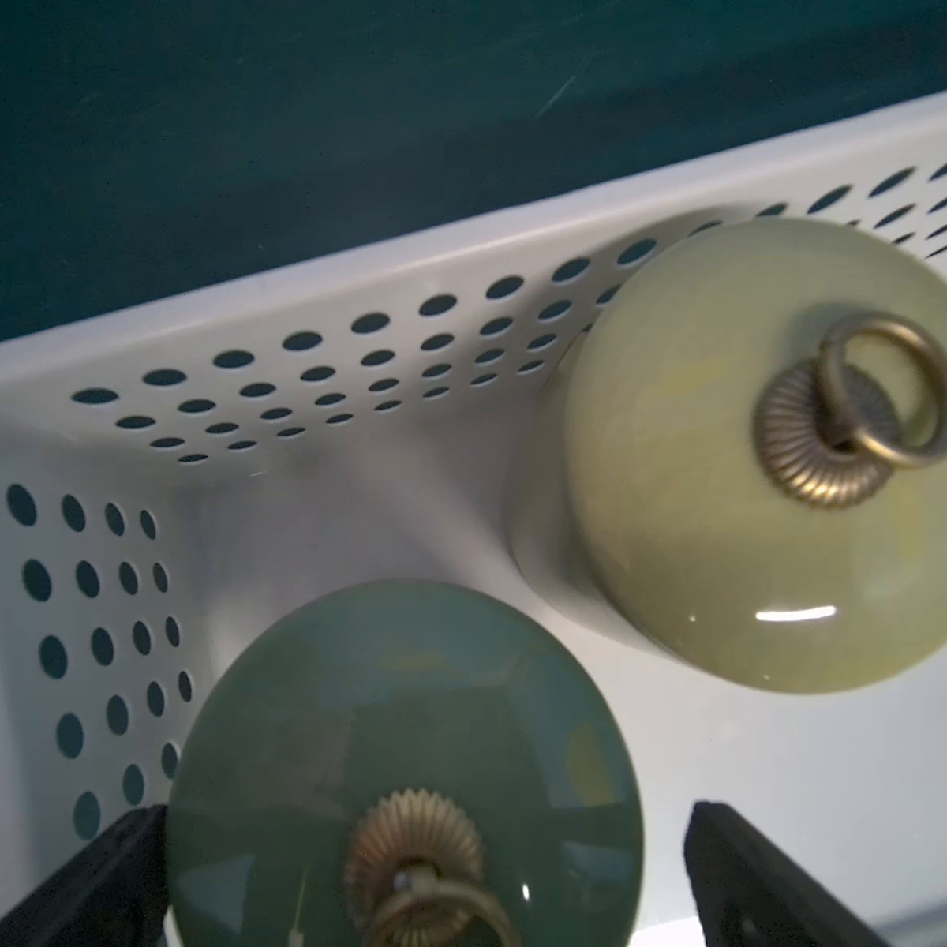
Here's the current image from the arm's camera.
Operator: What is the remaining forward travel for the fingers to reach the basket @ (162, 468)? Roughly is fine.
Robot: Approximately 8 cm.
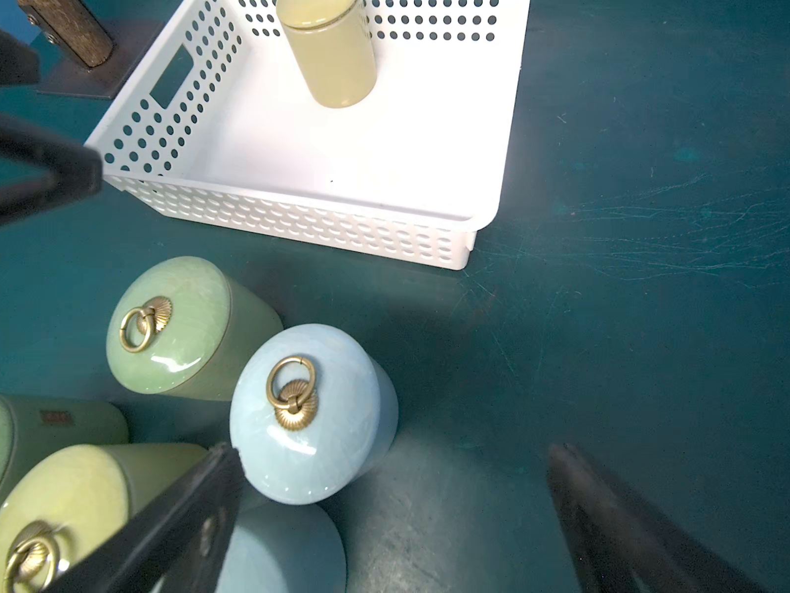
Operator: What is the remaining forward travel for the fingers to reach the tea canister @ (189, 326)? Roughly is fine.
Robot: Approximately 11 cm.
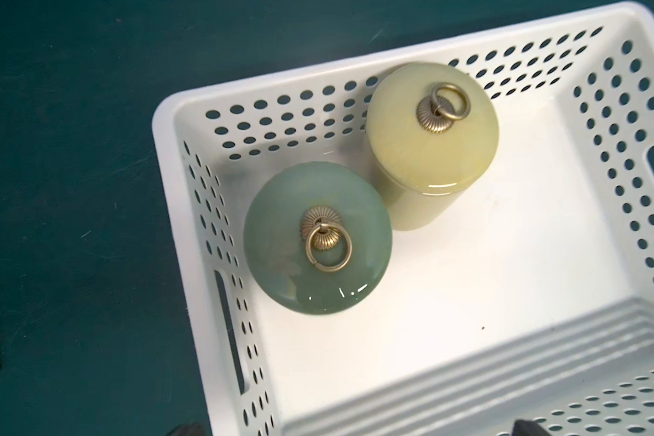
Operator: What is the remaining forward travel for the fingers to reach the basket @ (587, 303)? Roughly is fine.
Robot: Approximately 15 cm.
